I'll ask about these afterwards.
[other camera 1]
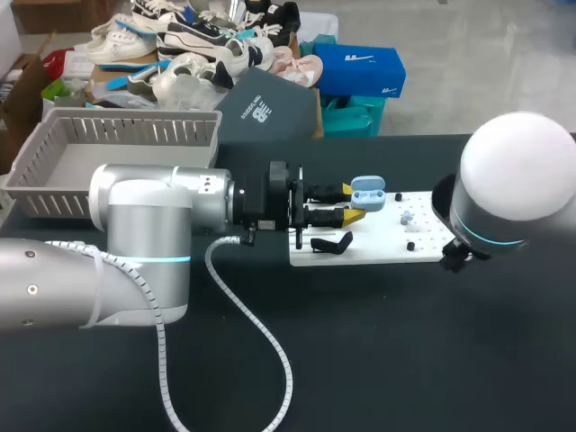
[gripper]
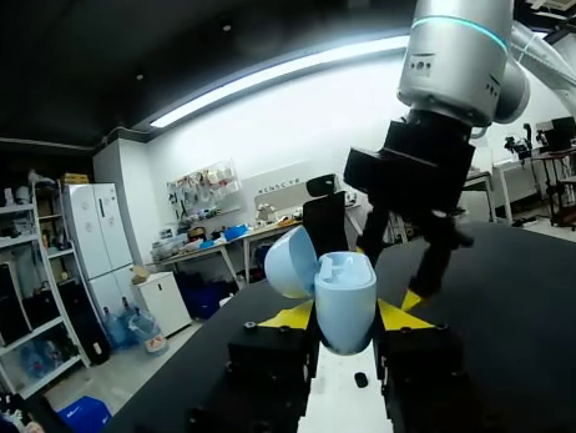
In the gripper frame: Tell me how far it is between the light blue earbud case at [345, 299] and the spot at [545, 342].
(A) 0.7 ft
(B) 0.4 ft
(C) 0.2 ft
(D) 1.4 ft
(A) 0.7 ft
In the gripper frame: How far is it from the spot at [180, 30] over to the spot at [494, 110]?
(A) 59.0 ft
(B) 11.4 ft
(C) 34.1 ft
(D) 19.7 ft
(B) 11.4 ft
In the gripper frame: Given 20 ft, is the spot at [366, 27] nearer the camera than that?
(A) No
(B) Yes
(B) Yes
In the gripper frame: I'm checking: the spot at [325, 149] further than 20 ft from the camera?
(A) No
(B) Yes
(A) No
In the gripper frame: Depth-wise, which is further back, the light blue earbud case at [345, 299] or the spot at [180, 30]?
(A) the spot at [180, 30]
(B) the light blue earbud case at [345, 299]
(A) the spot at [180, 30]
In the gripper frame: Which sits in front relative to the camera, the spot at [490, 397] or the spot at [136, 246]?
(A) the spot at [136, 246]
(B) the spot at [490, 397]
(B) the spot at [490, 397]
